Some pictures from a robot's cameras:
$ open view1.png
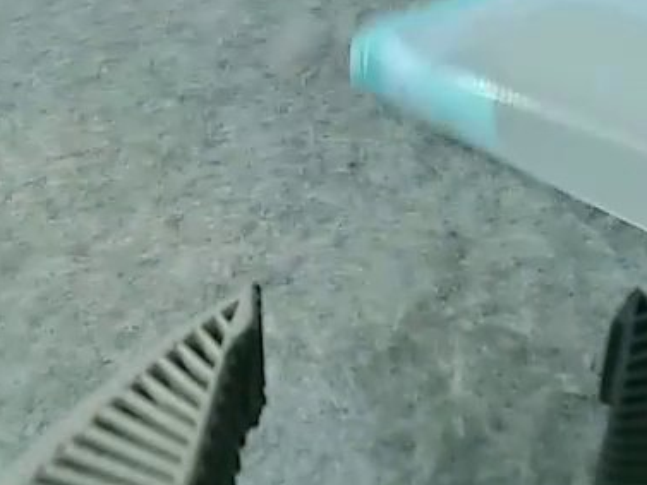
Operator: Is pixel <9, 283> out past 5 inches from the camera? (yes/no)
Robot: Yes.
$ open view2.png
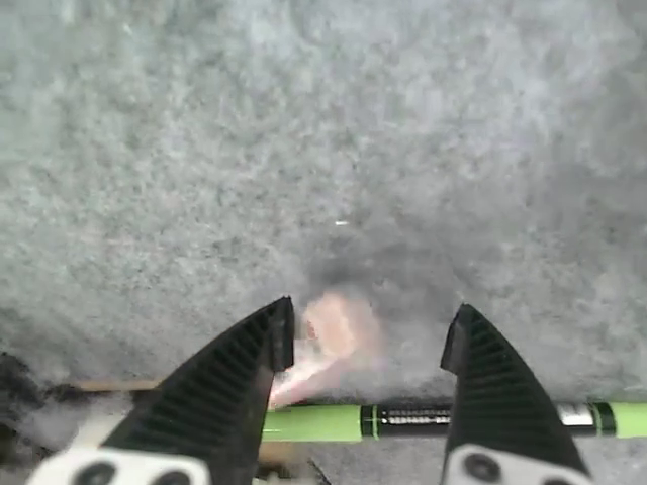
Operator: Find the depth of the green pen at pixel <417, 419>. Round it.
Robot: 6 inches.
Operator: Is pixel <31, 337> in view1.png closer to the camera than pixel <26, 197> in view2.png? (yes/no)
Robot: No.
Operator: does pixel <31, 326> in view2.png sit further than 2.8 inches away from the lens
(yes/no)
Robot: Yes.
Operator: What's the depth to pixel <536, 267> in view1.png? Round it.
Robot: 10 inches.
